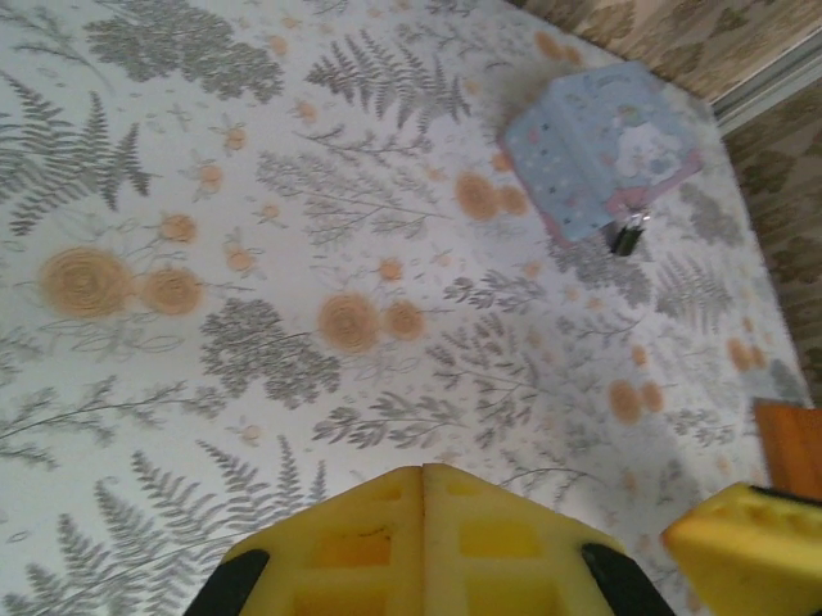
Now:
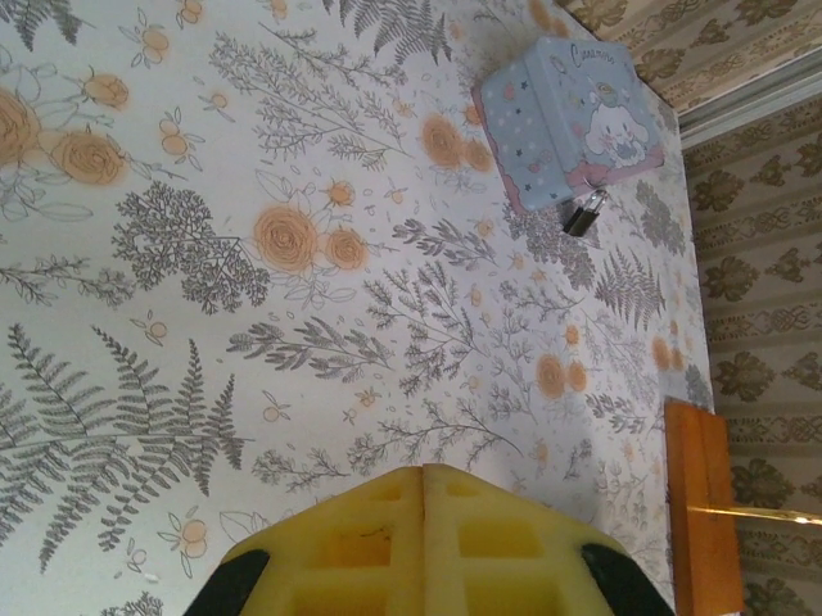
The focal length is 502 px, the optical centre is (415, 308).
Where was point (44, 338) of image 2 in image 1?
[161, 458]
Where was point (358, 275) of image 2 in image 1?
[419, 343]
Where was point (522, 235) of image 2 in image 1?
[569, 267]
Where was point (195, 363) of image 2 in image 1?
[288, 457]
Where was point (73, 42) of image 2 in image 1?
[146, 195]
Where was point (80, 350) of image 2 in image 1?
[191, 464]
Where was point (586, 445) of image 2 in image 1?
[674, 466]
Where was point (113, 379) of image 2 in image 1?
[221, 484]
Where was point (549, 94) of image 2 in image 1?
[571, 132]
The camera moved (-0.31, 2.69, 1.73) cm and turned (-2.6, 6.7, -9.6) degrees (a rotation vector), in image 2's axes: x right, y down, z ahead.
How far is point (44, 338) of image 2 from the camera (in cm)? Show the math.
Same point in image 1: (161, 458)
Lens distortion: small
Corrected for the turn = (161, 458) rotated by (2.6, -6.7, 9.6) degrees = (64, 391)
Parallax in y = 391 - 338 = 53 px
Pixels from centre = 391 - 308 = 83 px
Depth = (focal length * move down - pixels from centre * move ahead) / parallax = (502 * 2.69 - 83 * 1.73) / 53 = (1350.38 - 143.59) / 53 = 1206.79 / 53 = 22.8 cm
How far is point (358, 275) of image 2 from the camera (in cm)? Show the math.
Same point in image 1: (419, 343)
Lens distortion: small
Corrected for the turn = (419, 343) rotated by (2.6, -6.7, 9.6) degrees = (356, 316)
Parallax in y = 316 - 275 = 41 px
Pixels from centre = 316 - 308 = 8 px
Depth = (focal length * move down - pixels from centre * move ahead) / parallax = (502 * 2.69 - 8 * 1.73) / 41 = (1350.38 - 13.84) / 41 = 1336.54 / 41 = 32.6 cm
